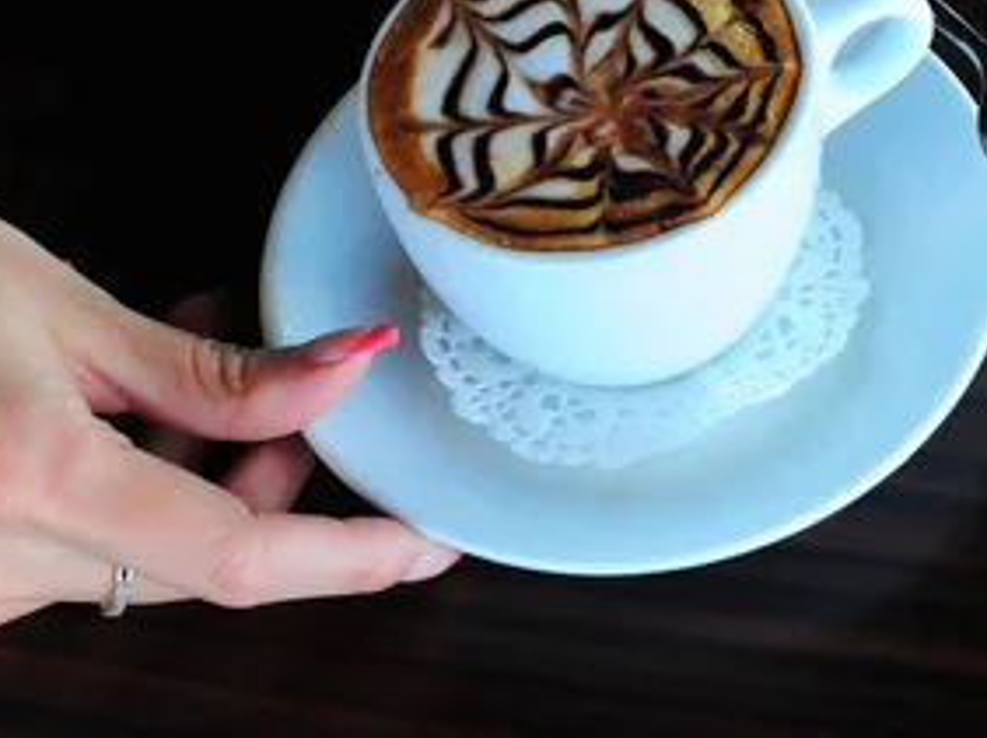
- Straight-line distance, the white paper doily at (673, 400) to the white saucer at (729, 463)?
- 2.3 centimeters
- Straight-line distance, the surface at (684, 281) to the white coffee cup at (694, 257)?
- 0.7 centimeters
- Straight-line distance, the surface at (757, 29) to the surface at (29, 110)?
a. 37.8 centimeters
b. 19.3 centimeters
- b
